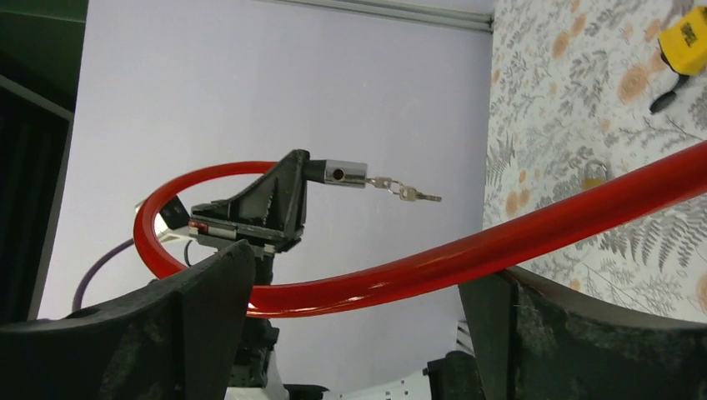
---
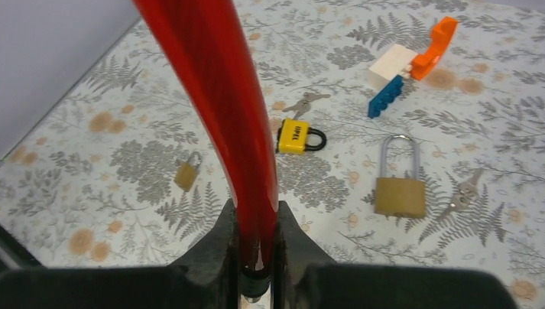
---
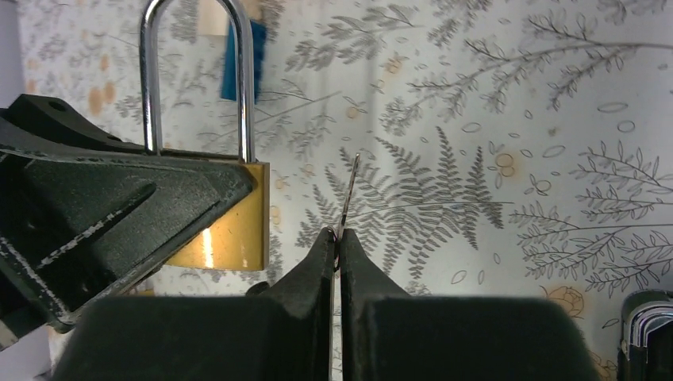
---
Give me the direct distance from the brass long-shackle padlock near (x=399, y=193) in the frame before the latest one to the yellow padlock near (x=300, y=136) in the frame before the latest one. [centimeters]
14.7cm
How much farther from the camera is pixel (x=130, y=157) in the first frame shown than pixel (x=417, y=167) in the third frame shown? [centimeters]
59.4cm
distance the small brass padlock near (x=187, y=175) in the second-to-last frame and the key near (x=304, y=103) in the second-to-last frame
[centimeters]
20.8cm
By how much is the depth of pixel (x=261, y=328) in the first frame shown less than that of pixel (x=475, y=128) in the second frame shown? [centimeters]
7.2cm
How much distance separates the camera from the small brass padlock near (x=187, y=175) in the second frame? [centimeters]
46.4cm
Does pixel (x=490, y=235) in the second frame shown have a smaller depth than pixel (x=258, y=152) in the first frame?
Yep
